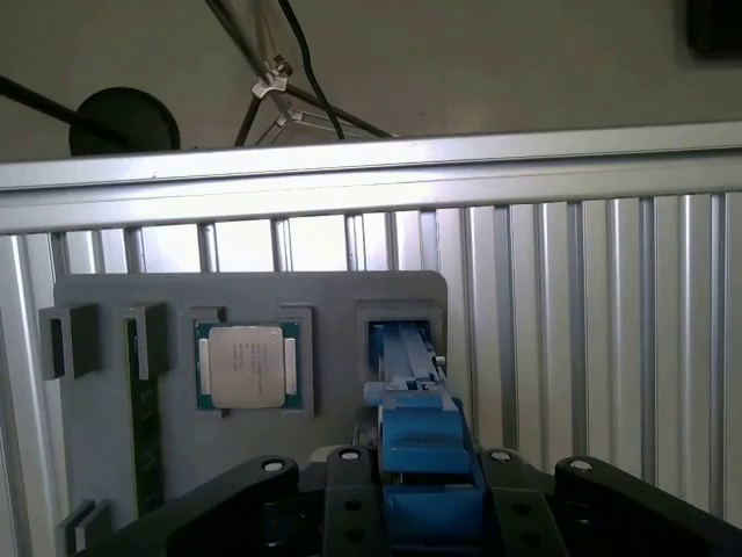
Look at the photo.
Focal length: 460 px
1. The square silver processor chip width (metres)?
I'd say 0.038 metres.
